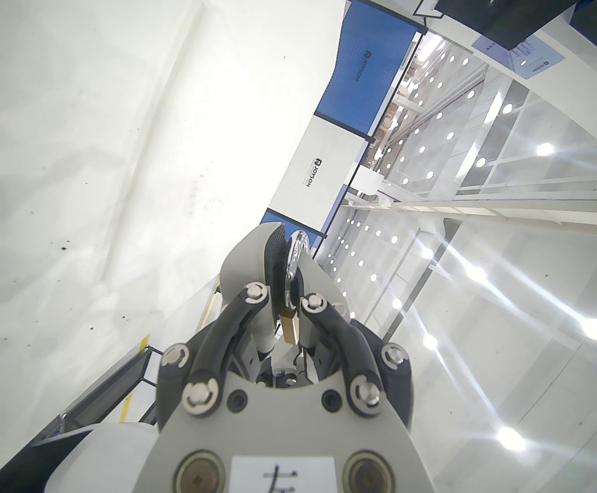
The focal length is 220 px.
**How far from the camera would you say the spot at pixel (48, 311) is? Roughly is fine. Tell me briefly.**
About 13 cm.

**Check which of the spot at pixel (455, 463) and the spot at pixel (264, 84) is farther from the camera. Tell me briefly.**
The farther one is the spot at pixel (455, 463).

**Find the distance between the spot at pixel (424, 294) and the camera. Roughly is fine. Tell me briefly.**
Roughly 753 cm.

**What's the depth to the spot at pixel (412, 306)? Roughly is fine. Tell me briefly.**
Close to 783 cm.

